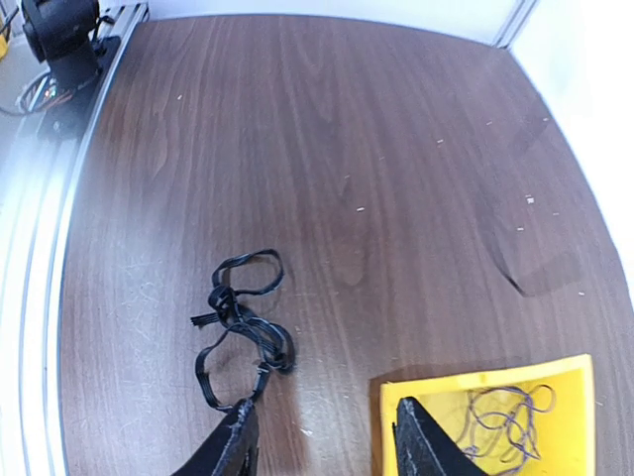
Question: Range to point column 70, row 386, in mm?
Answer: Its depth is about 208mm.

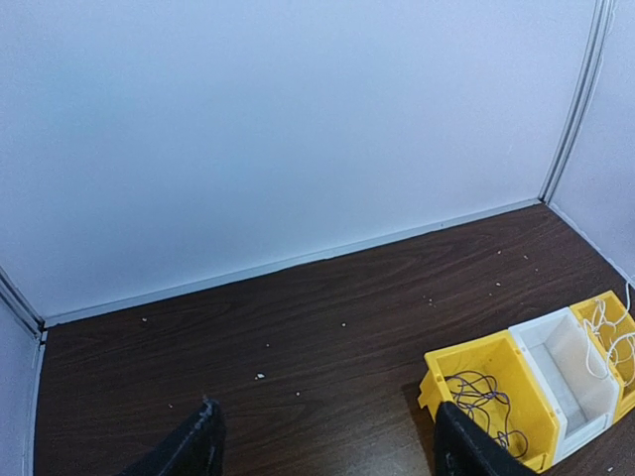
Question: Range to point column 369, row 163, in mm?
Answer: Its depth is about 514mm.

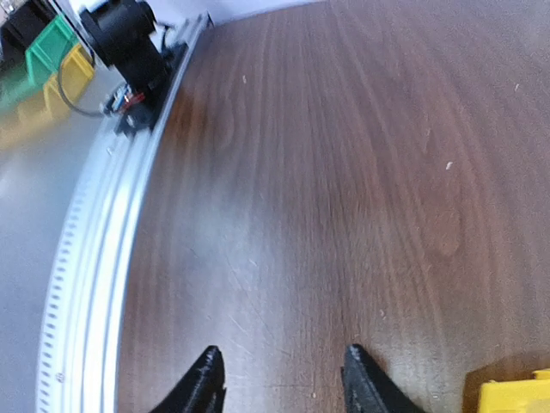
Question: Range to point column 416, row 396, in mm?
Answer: Its depth is about 143mm.

